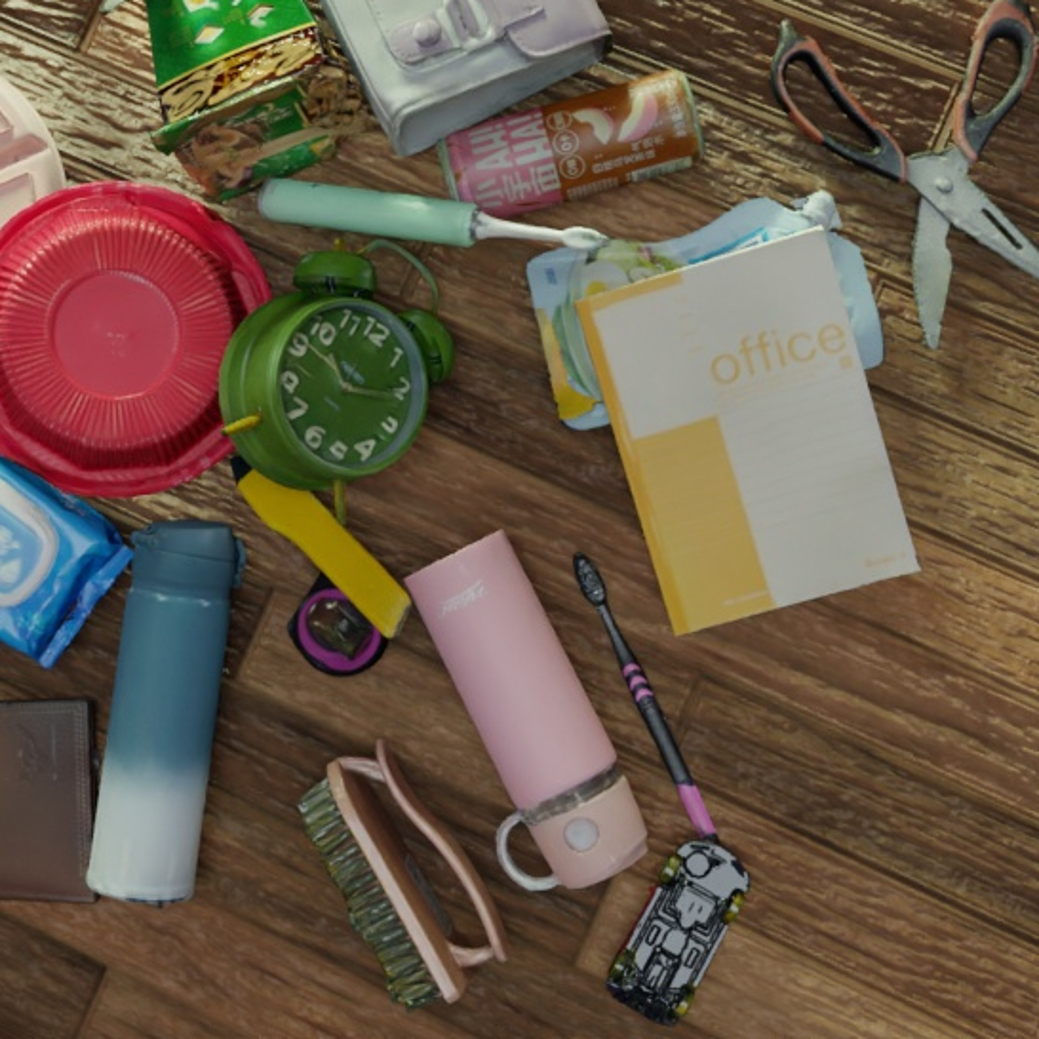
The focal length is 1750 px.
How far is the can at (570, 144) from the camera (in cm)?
101.3
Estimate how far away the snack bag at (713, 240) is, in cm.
100.8
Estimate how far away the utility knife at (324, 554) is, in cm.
102.2
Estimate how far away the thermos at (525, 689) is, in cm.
99.6
